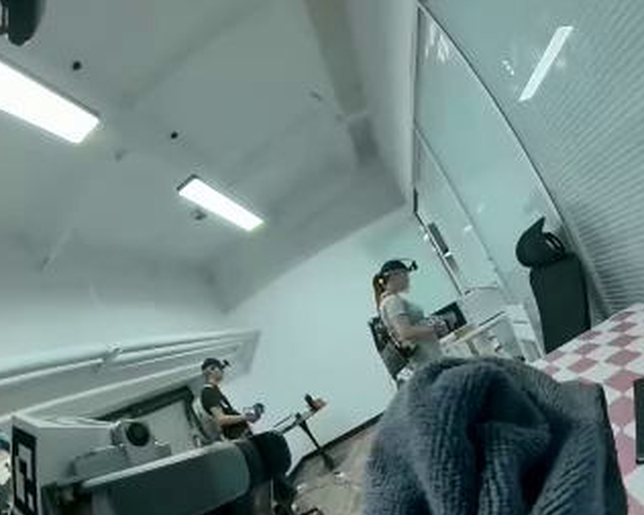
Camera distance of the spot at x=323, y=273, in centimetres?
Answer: Close to 446 cm.
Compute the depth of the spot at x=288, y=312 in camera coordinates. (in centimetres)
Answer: Its depth is about 446 cm.
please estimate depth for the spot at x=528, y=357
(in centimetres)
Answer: Around 156 cm.
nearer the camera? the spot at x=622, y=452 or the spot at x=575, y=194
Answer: The nearer one is the spot at x=622, y=452.
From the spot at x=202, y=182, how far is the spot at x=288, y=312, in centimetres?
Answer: About 220 cm apart.
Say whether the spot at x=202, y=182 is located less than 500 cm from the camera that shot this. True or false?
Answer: true
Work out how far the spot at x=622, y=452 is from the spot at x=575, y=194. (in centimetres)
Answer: Just about 101 cm.
